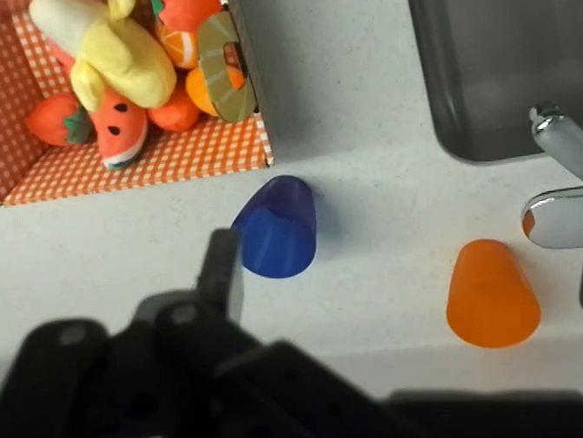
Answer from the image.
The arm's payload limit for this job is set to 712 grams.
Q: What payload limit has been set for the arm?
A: 712 grams
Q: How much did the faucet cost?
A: Can't tell from the photo.
Q: Need depth of the orange cup near (492, 296) from the camera. Answer in centimeters. Leave out the unit.
A: 53.8
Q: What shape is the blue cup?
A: It is a tapered cylinder, wider at one end than the other.
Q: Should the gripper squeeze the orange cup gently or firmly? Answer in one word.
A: Gently
Q: Tell me how wide the orange cup near (492, 296) is. Answer in centimeters. Leave out the unit.
A: 7.3
